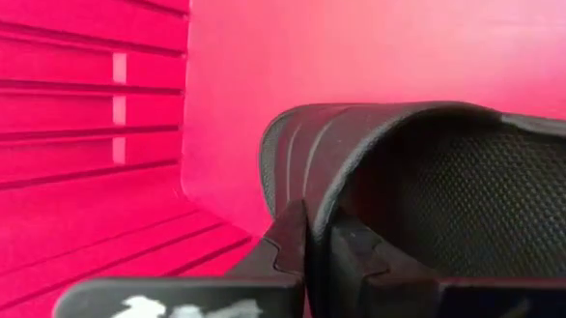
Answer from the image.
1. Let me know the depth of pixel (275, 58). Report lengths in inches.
8.4in
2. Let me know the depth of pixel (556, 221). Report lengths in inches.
4.3in
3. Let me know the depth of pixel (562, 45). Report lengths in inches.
5.1in
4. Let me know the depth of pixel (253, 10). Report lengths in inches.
8.7in
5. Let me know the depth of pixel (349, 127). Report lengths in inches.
4.0in
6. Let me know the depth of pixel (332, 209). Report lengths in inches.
3.4in
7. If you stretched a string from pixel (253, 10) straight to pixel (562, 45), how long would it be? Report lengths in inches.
6.8in
